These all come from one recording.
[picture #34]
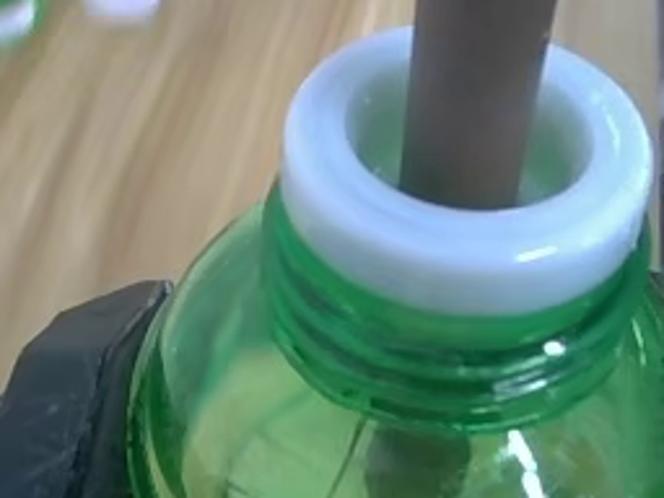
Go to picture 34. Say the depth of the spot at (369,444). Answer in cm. Approx. 6.7 cm.
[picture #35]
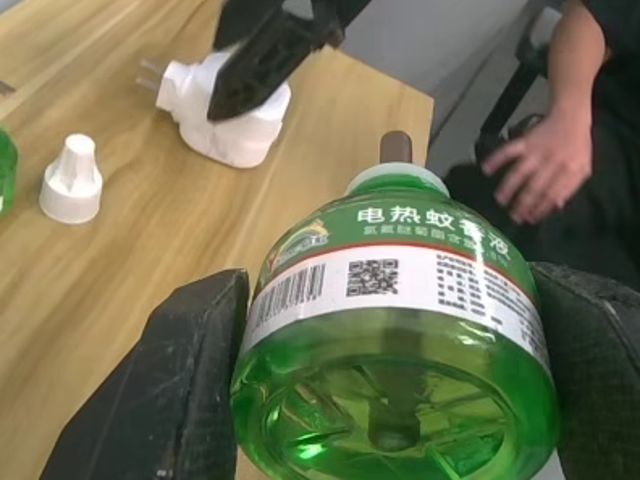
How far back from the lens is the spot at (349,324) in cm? Approx. 7.3 cm.
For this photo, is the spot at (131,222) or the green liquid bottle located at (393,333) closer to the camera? The green liquid bottle located at (393,333).
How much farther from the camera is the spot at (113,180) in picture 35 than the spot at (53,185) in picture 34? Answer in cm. 4.5 cm.
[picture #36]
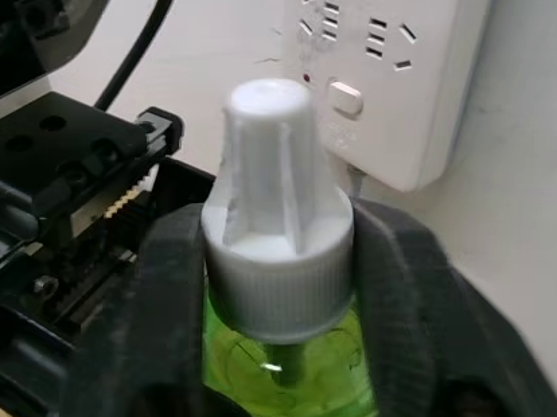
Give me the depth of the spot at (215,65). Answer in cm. Approx. 33.1 cm.
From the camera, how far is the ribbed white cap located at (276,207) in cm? Approx. 8.4 cm.
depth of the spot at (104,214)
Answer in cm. Approx. 12.8 cm.
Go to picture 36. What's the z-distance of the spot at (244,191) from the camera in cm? Approx. 8.4 cm.
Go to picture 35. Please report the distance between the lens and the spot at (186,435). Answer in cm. Approx. 6.2 cm.
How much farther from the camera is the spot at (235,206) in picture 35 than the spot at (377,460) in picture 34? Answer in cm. 28.6 cm.
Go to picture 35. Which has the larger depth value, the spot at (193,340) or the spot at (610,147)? The spot at (610,147).
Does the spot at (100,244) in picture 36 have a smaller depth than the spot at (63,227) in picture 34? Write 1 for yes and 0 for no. 1
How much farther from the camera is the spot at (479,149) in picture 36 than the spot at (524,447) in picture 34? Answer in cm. 16.6 cm.
